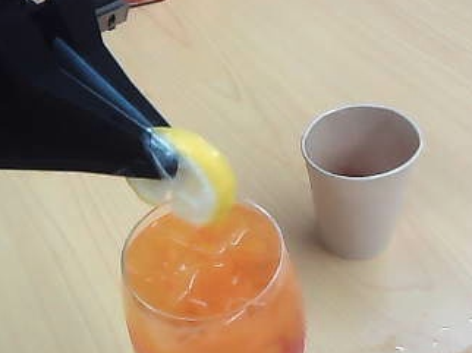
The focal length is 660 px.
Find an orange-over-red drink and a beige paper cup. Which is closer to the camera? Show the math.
Orange-over-red drink: pixel (214, 315), depth ≈ 24.0 cm
Beige paper cup: pixel (361, 150), depth ≈ 48.0 cm
Comparison: 24.0 < 48.0
Closer to the camera: orange-over-red drink
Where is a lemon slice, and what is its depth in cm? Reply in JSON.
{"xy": [201, 189], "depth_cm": 24.8}
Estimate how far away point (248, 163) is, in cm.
58.2
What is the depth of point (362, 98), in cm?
61.5
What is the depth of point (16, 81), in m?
0.237
